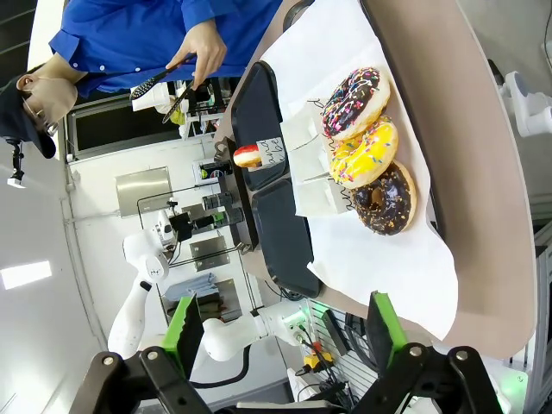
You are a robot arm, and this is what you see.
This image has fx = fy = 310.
If air were blown at the paper at 405,268 from the photo's middle outward, which way would the paper at 405,268 be pushed, left or right? Answer: right
Someone sees this photo directly on a screen. Which half, left or right, should they look at to find the part of the paper at 405,268? Answer: right
